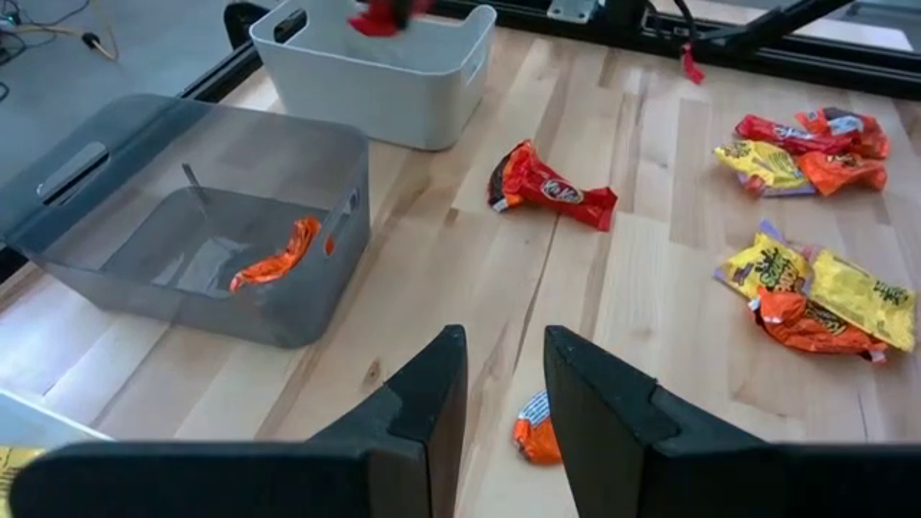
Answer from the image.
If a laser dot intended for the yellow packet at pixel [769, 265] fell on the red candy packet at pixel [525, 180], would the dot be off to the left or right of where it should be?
Left
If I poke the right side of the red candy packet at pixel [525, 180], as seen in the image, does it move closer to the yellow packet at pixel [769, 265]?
No
